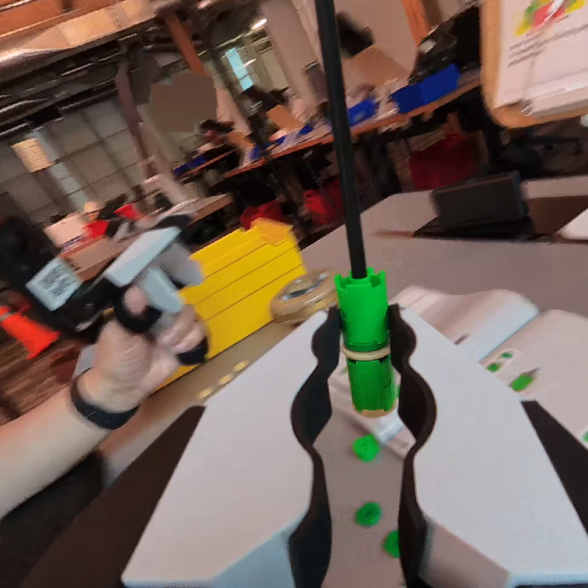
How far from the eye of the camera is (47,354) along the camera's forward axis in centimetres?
517.2

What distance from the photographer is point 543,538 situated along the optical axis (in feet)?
0.19

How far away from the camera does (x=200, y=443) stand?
8.7 cm

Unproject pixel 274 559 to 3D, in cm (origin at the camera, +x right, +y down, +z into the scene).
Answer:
(-0.2, 3.9, 6.5)

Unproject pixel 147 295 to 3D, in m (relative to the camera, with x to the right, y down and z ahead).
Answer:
(-0.111, 0.005, 0.403)

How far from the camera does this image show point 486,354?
35.3 centimetres

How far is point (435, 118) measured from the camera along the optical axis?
8.048 feet

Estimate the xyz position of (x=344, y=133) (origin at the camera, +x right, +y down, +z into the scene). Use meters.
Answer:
(0.015, -0.041, 0.128)

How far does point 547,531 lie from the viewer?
6.0cm

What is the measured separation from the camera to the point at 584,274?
0.39 meters

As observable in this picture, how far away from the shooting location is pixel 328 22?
0.12 m

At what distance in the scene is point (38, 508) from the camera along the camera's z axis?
468mm
